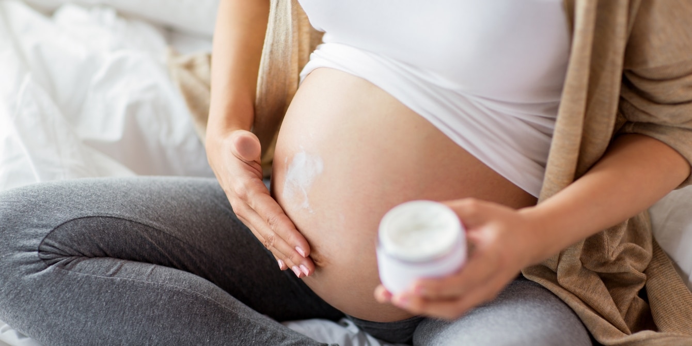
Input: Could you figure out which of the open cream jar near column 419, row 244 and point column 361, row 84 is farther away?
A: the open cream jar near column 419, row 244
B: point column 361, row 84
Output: B
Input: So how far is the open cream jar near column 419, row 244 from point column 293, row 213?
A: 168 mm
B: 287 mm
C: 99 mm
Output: B
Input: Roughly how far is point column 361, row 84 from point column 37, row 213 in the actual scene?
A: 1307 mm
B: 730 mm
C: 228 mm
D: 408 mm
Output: D
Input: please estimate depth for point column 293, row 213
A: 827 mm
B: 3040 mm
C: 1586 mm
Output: A
